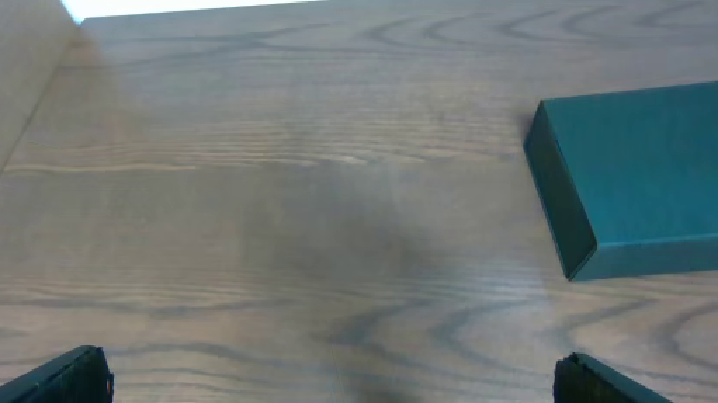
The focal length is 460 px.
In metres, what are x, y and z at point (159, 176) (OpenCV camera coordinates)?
(-0.265, -0.034, 0.592)

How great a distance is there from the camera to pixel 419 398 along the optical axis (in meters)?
0.425

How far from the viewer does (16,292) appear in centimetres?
51.0

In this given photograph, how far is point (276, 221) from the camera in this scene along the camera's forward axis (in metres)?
0.542

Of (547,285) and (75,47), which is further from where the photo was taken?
(75,47)

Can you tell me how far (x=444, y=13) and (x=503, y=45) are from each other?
0.114m

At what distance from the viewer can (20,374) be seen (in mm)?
456

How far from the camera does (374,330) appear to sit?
463 millimetres

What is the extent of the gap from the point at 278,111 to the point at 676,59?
1.783ft

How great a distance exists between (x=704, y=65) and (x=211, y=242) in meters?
0.680

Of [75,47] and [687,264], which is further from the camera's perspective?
[75,47]

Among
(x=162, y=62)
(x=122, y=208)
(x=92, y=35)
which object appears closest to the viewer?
(x=122, y=208)

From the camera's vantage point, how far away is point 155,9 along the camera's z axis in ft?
2.592

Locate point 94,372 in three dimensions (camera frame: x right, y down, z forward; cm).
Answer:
(-5.3, 3.4, 8.7)

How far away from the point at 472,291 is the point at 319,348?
0.554ft

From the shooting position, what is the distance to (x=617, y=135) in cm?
47.0

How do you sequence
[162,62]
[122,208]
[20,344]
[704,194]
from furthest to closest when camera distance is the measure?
[162,62] → [122,208] → [20,344] → [704,194]

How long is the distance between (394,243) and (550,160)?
18.7 cm

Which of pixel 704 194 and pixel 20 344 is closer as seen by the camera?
pixel 704 194

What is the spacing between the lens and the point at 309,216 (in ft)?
1.779

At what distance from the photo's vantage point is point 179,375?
0.448m

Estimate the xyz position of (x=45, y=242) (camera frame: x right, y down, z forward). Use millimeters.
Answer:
(-393, 51, 546)

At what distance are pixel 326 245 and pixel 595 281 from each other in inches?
11.17
